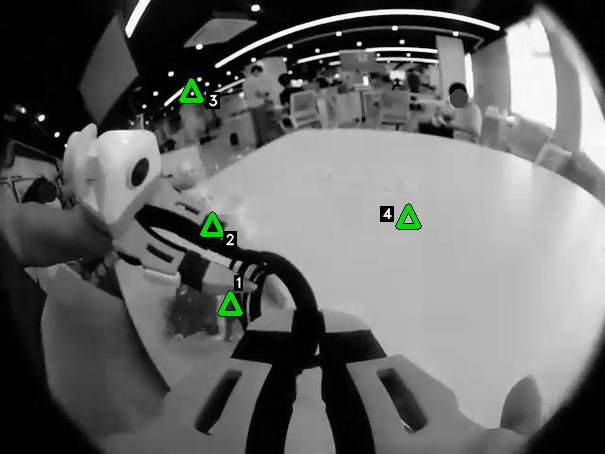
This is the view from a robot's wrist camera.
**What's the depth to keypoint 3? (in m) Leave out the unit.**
4.184

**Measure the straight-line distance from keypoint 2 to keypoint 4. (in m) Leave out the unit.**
0.342

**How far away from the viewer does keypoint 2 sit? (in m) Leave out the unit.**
0.174

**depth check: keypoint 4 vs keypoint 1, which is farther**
keypoint 4

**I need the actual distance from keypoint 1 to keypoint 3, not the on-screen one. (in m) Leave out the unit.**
6.478

